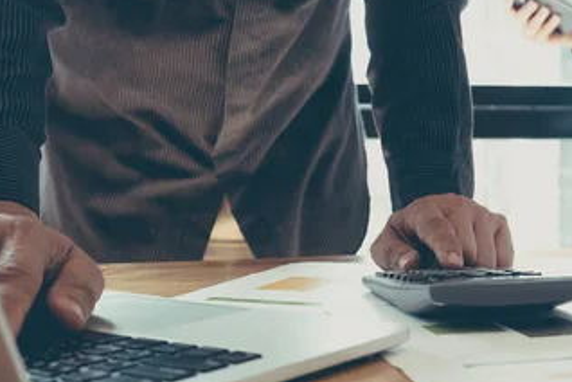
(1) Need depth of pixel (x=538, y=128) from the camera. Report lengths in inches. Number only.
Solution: 109.1
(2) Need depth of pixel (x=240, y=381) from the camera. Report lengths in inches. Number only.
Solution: 31.4
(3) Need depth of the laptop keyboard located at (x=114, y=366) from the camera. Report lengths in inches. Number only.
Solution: 31.9
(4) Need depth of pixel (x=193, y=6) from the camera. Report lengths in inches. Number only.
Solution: 56.0
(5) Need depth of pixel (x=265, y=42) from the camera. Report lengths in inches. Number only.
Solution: 57.1
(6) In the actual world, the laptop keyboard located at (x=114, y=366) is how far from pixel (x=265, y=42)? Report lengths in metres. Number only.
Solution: 0.706
